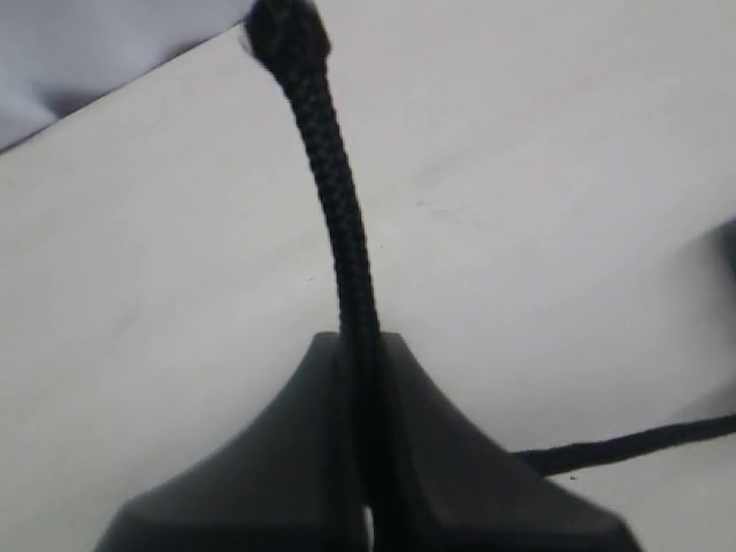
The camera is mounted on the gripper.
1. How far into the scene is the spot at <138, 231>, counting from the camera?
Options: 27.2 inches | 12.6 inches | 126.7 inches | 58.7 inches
12.6 inches
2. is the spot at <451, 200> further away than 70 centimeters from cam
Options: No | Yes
No
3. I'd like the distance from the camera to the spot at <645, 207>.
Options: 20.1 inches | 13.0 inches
13.0 inches
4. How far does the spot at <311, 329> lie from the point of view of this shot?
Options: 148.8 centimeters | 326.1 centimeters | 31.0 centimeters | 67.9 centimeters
31.0 centimeters
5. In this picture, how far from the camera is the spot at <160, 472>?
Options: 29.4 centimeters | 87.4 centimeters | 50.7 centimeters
29.4 centimeters
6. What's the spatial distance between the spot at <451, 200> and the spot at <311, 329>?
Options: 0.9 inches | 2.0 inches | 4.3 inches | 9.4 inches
4.3 inches
